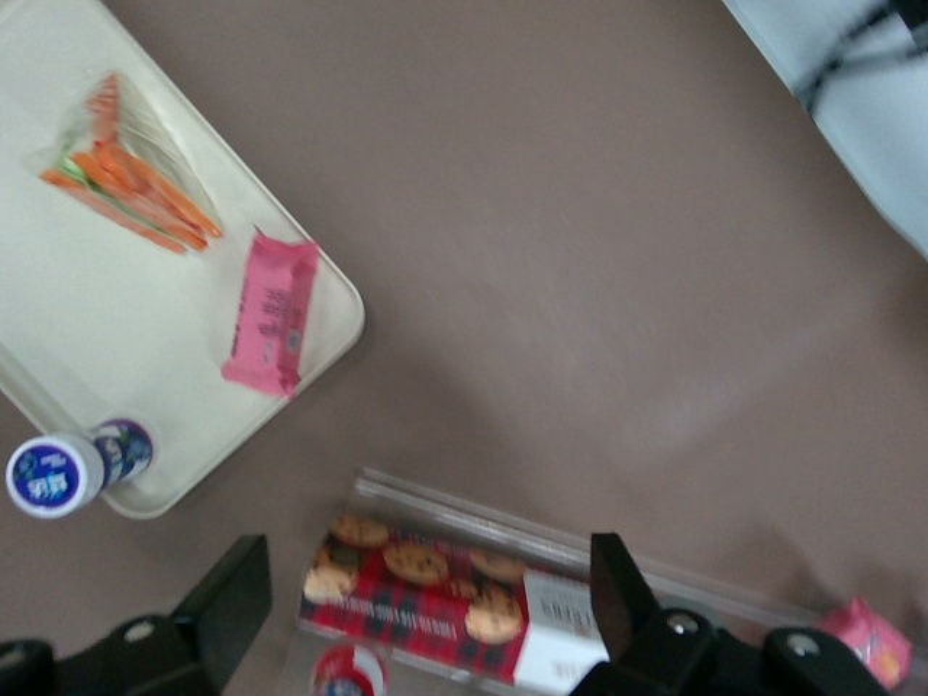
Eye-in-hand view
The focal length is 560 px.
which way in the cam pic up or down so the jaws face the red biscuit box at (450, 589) Down
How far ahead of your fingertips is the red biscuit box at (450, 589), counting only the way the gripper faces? 20.0 cm
